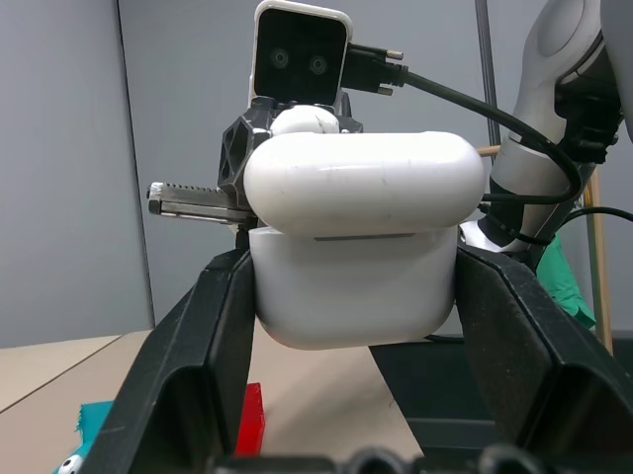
Let me know the depth of the white case at (351, 242).

87 mm

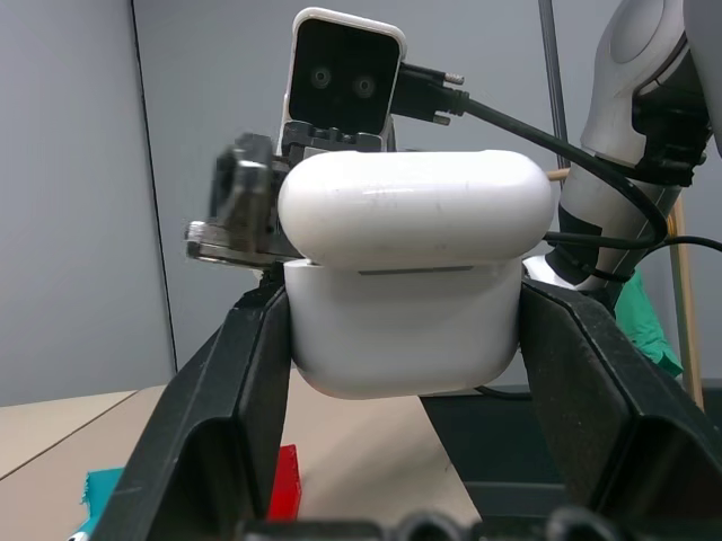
Let me know the depth of the case at (406, 282).

89 mm

